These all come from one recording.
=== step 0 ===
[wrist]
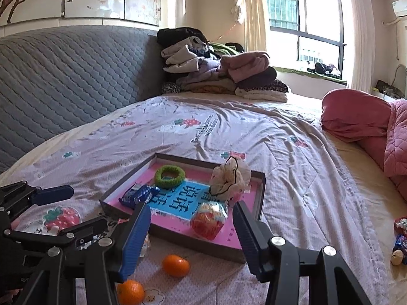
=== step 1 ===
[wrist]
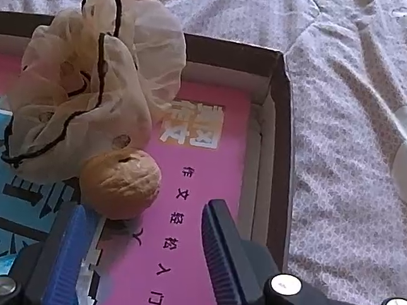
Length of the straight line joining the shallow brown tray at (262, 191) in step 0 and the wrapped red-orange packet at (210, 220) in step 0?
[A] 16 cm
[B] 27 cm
A

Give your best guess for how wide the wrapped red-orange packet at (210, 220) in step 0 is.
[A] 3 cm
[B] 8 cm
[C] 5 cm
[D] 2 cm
C

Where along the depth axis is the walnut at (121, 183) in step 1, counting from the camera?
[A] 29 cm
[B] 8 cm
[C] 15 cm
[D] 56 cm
C

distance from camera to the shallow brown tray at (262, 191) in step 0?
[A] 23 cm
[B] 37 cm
B

